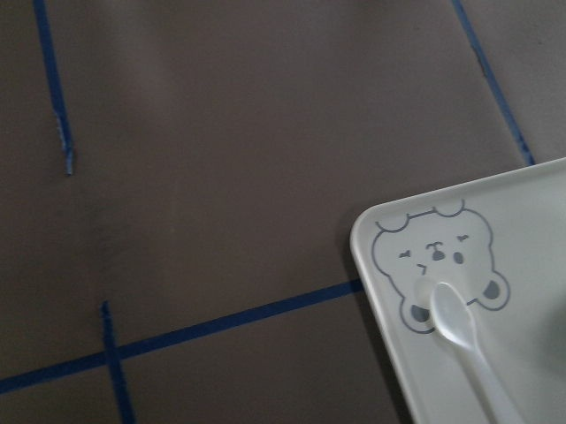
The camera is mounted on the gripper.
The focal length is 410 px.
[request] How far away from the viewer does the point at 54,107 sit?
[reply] 0.361 metres
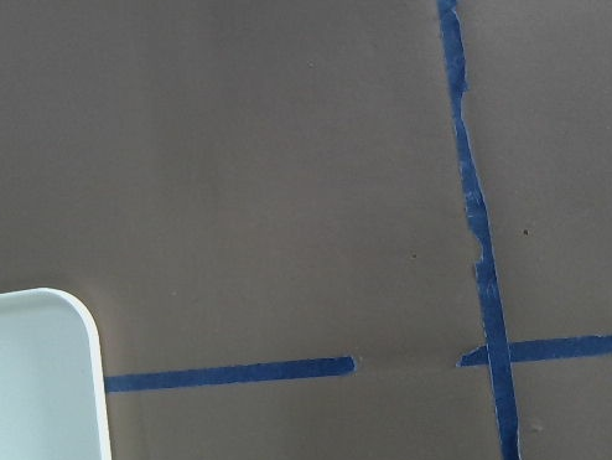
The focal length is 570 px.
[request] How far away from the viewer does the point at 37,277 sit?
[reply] 0.356 metres
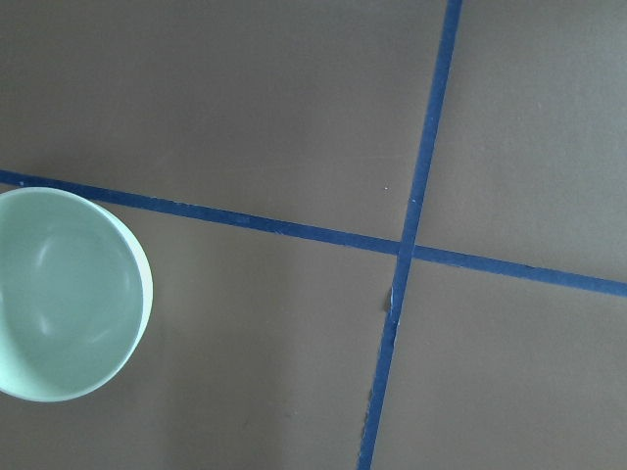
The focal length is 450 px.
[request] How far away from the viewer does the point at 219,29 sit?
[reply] 0.321 metres
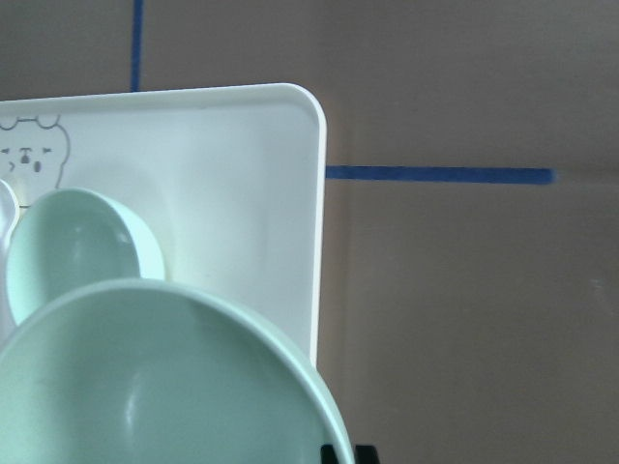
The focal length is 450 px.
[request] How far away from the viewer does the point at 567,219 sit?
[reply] 0.271 metres
